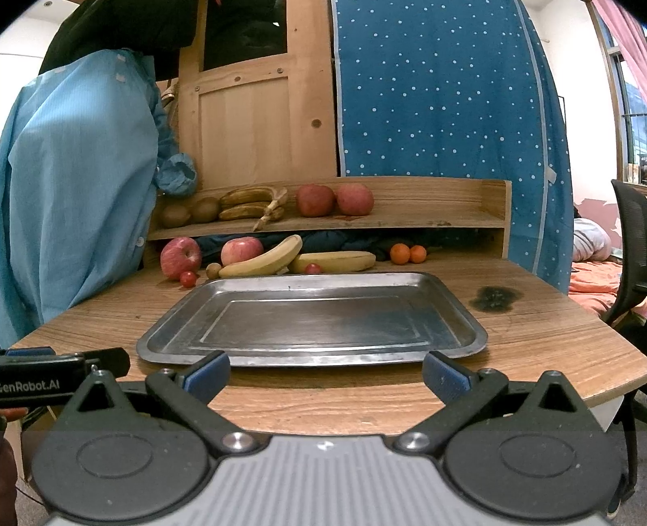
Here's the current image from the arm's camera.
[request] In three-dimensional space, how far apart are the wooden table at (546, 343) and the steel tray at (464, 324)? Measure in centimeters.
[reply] approx 8.1 cm
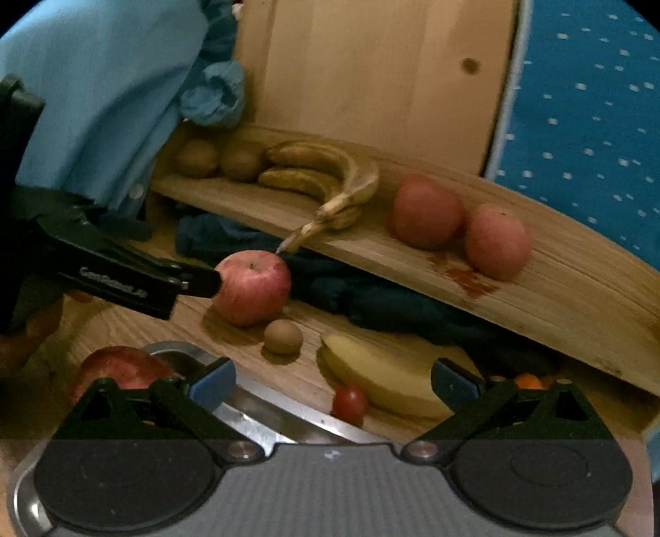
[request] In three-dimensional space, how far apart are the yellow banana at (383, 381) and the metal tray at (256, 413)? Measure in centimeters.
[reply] approx 8.3 cm
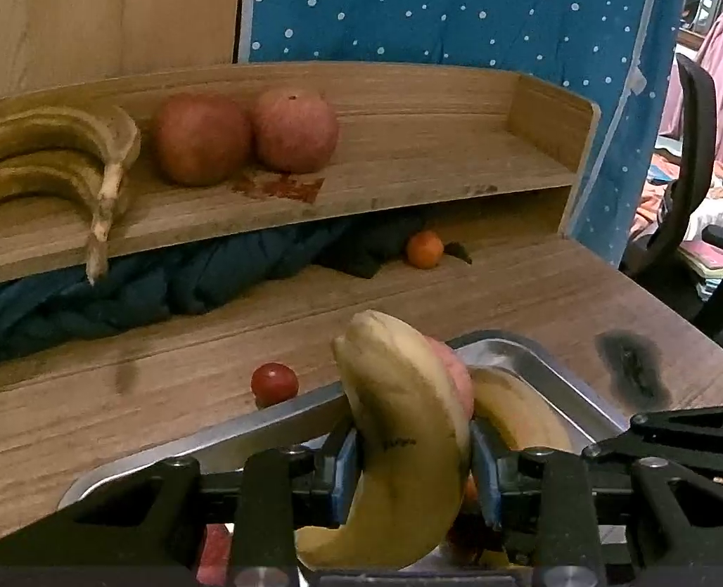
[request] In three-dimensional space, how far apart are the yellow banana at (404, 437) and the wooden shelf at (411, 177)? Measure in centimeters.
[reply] approx 29.7 cm
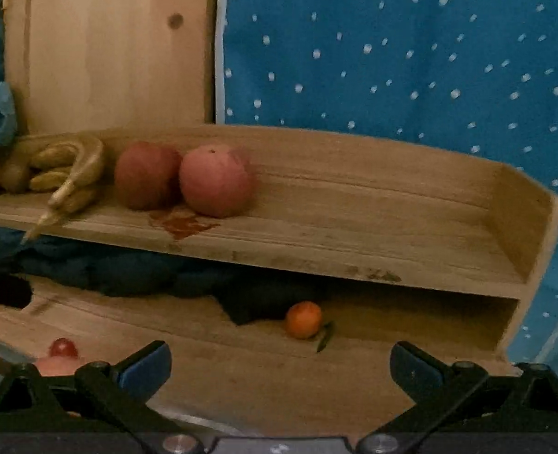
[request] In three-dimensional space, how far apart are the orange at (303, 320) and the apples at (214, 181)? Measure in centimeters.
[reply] approx 12.6 cm
